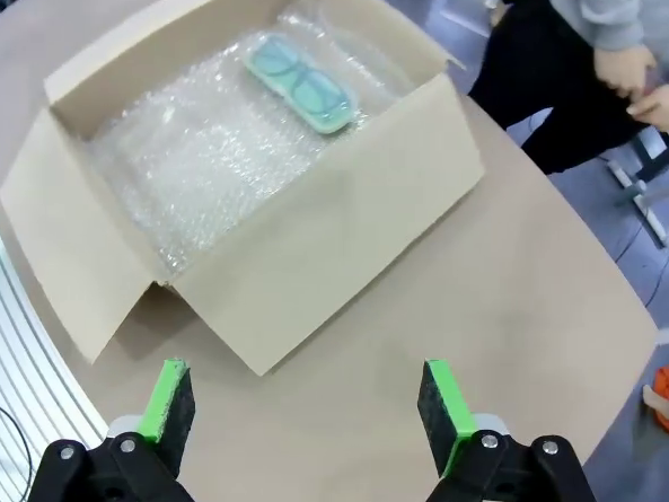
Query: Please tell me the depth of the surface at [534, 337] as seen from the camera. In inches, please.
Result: ~17.0 inches
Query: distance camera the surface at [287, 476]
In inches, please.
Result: ~14.4 inches
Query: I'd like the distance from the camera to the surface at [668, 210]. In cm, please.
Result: ~159.5 centimetres
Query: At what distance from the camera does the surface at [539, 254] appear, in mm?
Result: ~461 millimetres
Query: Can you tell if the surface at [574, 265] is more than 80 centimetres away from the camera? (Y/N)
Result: N
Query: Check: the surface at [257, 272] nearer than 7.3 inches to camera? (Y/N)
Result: N
